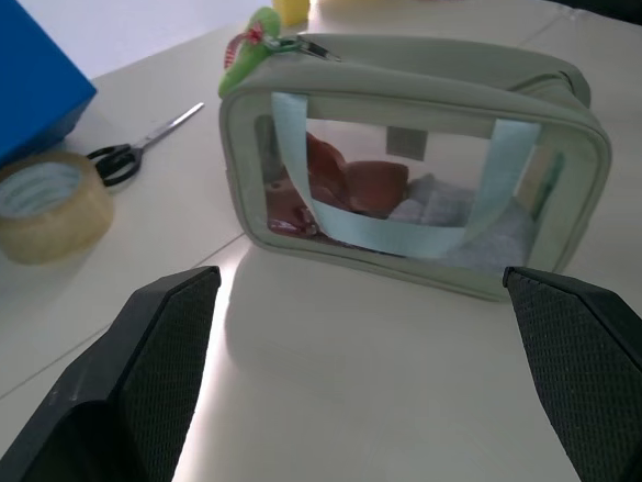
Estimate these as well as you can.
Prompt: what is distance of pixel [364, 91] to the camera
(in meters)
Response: 0.253 m, roughly.

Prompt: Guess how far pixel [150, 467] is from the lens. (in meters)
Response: Around 0.065 m.

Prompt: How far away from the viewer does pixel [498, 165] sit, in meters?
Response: Depth: 0.252 m.

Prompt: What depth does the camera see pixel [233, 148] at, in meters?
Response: It's roughly 0.313 m from the lens.

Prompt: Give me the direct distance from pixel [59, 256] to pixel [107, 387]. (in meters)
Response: About 0.382 m.

